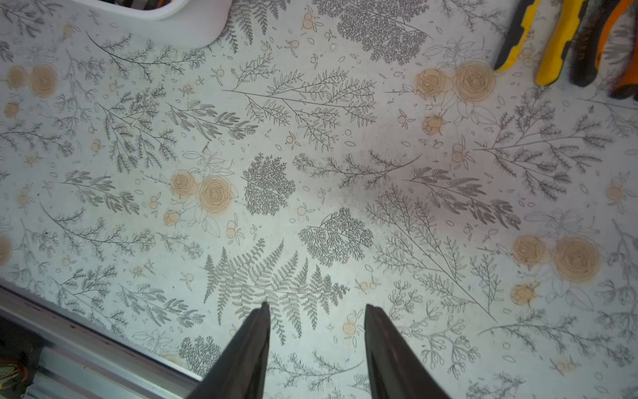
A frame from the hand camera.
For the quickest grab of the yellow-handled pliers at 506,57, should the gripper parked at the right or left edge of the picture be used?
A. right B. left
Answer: A
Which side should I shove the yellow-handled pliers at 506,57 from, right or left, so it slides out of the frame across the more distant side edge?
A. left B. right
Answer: B
